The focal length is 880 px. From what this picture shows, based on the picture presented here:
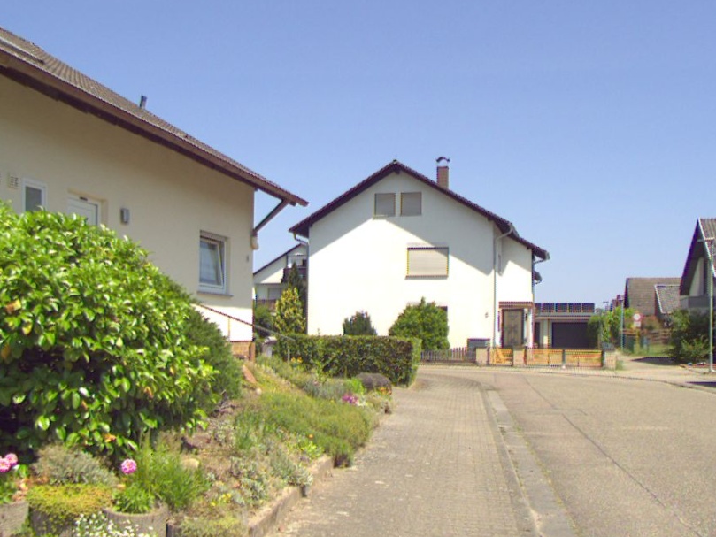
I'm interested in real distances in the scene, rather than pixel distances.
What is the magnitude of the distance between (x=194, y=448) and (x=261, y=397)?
3296 millimetres

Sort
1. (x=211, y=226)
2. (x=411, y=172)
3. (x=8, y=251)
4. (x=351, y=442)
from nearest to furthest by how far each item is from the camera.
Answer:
(x=8, y=251)
(x=351, y=442)
(x=211, y=226)
(x=411, y=172)

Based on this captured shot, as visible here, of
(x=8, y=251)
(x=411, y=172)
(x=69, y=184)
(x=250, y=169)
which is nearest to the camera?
(x=8, y=251)

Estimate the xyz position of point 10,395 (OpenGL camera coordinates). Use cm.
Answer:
(-220, -77, -533)

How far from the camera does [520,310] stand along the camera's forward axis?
155 feet

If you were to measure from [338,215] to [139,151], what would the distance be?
30537 mm

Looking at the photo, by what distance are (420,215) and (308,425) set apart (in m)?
34.2

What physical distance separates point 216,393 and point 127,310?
287 cm

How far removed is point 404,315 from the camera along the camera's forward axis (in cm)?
4109

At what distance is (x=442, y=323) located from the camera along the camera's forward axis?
4034 cm

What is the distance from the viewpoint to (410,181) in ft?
143

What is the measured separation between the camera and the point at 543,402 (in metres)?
19.2

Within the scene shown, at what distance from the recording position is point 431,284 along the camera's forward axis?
141 feet

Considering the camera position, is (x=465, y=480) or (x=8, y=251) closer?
(x=8, y=251)

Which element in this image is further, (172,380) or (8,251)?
(172,380)

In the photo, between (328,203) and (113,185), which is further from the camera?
(328,203)

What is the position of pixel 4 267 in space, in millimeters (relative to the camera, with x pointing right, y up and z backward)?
(-2238, 11, -5379)

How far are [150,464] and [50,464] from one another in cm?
87

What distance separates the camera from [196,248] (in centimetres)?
1591

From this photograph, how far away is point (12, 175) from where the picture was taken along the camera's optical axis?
10.7 meters

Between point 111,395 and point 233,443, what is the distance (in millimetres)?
2263

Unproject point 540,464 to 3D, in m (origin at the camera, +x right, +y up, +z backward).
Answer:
(2.11, -2.20, -10.43)

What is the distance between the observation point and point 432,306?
40321 mm
